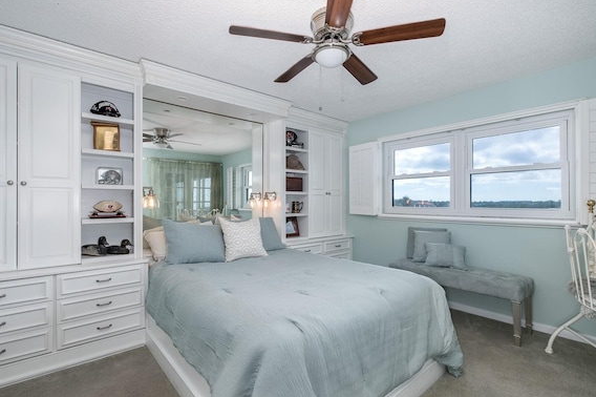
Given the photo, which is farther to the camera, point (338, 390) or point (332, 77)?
point (332, 77)

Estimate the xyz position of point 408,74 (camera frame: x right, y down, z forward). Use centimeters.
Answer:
(104, -118, 289)

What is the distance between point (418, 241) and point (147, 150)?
3.11 meters

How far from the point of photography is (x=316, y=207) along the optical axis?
4170mm

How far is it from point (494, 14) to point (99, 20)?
2.61 meters

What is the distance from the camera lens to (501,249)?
315 cm

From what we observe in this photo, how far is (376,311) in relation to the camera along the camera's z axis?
1.64 meters

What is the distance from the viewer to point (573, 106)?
2.74 meters

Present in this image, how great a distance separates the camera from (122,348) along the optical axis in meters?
2.38

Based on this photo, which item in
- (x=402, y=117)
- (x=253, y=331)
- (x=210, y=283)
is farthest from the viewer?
(x=402, y=117)

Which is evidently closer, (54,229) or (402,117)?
(54,229)

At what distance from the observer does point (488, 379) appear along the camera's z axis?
209 cm

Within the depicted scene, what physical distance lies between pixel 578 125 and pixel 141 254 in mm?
3983

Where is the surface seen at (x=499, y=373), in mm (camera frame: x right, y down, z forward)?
(1435, 1247, 2179)

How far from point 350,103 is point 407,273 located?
2.27 m

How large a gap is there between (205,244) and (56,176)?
1240 mm

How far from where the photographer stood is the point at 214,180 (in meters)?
3.51

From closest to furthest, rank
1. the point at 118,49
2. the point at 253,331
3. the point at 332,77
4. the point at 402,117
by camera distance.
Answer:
the point at 253,331, the point at 118,49, the point at 332,77, the point at 402,117

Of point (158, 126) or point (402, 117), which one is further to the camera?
point (402, 117)

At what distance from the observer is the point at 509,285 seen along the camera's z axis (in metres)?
2.66

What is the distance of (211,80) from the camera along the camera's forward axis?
2.89 meters

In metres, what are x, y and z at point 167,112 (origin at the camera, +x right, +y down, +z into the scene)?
(-1.39, -0.90, 3.11)

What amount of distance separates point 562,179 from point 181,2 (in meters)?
3.48
